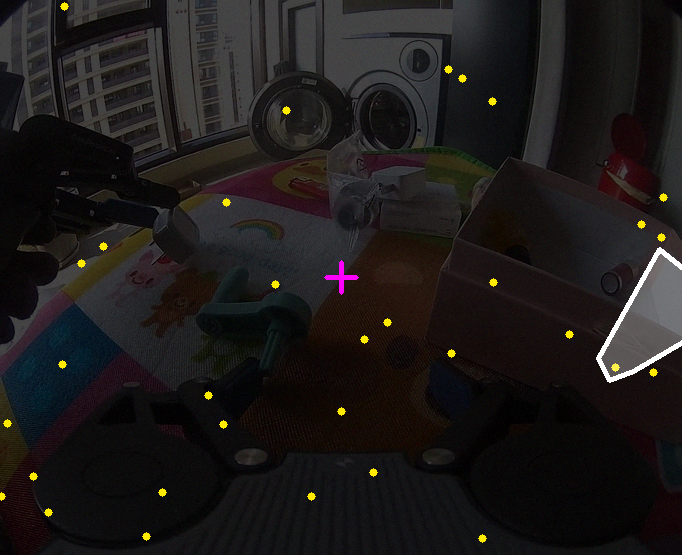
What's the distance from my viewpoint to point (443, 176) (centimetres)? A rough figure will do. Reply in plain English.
It's roughly 38 cm from the lens.

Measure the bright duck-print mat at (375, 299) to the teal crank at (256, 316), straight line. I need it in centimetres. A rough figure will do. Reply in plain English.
Roughly 8 cm in a straight line.

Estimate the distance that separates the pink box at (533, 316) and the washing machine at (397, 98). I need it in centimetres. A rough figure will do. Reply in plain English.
About 145 cm apart.

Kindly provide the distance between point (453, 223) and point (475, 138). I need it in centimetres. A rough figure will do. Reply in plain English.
Just about 106 cm.

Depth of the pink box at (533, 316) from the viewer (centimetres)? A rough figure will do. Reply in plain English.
I'd estimate 13 cm.

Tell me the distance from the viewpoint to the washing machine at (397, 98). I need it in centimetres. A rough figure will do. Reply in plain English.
It's roughly 127 cm from the lens.

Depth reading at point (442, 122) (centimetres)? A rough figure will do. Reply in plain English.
I'd say 114 cm.

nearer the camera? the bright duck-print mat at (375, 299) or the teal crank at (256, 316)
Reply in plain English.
That would be the teal crank.

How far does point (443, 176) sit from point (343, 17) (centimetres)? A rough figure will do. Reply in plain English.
147 cm or so.

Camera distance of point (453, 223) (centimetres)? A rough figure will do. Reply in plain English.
Looks like 26 cm.

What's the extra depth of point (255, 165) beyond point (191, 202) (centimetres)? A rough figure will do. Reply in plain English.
Looks like 170 cm.

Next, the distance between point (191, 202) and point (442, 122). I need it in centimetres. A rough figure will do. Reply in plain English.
That's roughly 115 cm.

